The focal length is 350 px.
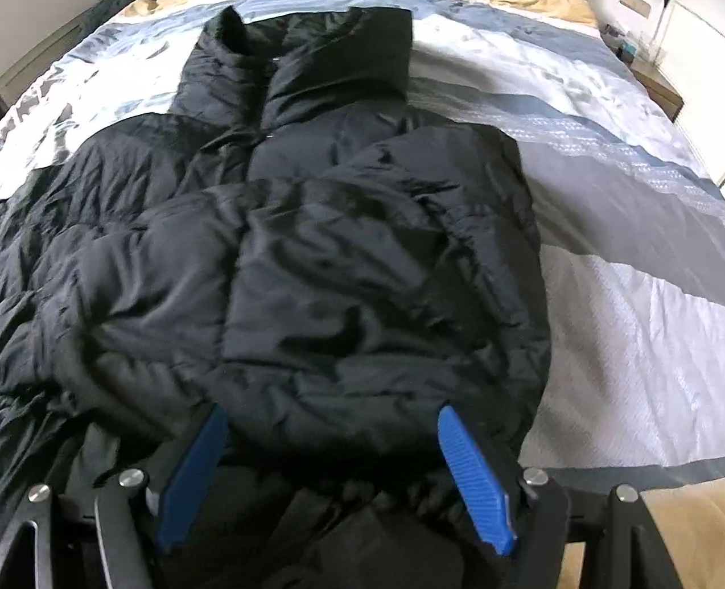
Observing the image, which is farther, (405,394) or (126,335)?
(126,335)

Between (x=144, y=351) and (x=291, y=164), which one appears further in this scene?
(x=291, y=164)

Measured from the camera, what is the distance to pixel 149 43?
0.567 metres

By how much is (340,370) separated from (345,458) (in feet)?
0.130

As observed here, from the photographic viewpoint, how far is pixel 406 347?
15.0cm

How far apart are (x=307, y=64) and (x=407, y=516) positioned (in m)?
0.373

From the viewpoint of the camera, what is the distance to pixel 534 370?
0.525 feet

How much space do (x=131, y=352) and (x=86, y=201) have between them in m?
0.211

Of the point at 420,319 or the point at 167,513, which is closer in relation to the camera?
the point at 167,513

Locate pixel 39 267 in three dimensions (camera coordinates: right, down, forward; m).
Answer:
(-0.294, -0.031, 0.217)

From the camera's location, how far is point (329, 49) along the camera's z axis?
289 millimetres

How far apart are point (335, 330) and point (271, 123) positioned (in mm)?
249

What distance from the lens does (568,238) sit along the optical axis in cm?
27.5

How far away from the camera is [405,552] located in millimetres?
128

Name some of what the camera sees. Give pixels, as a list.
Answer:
- bed (649, 328)

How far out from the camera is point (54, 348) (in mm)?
152

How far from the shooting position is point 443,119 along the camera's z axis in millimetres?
271

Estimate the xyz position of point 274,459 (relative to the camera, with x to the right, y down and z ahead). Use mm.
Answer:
(-39, 76, 144)
